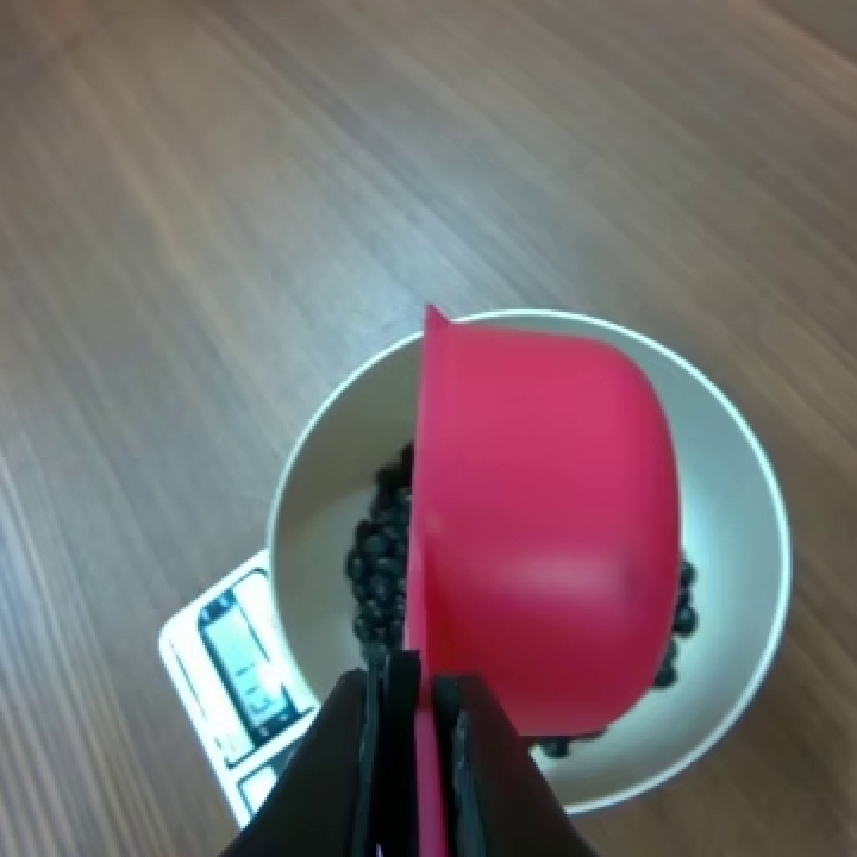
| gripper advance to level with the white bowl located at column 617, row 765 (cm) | 10.0 |
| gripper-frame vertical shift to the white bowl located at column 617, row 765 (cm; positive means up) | -12.1 |
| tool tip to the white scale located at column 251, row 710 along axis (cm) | 17.8 |
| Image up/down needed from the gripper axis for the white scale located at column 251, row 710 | down |
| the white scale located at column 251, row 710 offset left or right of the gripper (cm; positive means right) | -7.2 |
